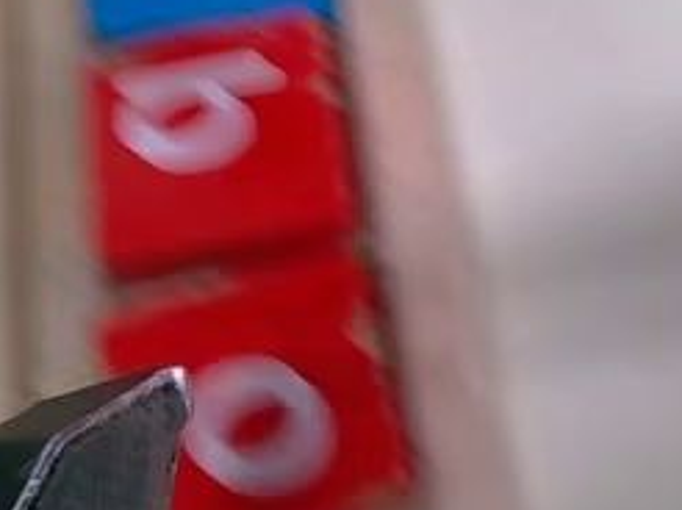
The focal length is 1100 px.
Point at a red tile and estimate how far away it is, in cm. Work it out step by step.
Position in the image: (217, 126)
Edges: (96, 166), (342, 125)
Span in pixels = √((342 − 96)² + (166 − 125)²) = 249 px
Real span ≈ 3.0 cm
Distance from the camera = focal length × real span ÷ span in pixels = 1100 × 3.0 ÷ 249 = 13.3 cm
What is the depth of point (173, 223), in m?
0.128
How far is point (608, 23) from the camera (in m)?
0.152
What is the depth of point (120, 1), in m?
0.142
